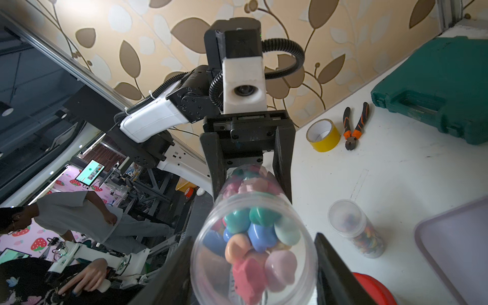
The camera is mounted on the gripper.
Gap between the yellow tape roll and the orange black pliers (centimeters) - 1.8 cm
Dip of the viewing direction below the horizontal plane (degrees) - 28 degrees
